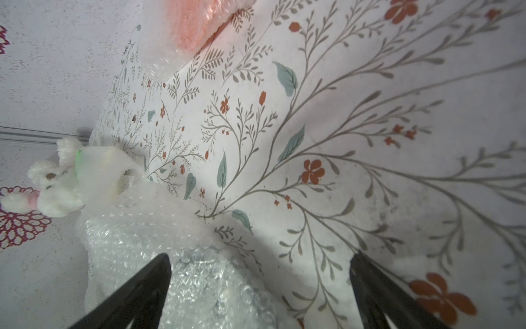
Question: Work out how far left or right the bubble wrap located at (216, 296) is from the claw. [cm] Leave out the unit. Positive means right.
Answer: -3

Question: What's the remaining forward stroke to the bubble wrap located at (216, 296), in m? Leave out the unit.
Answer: 0.02

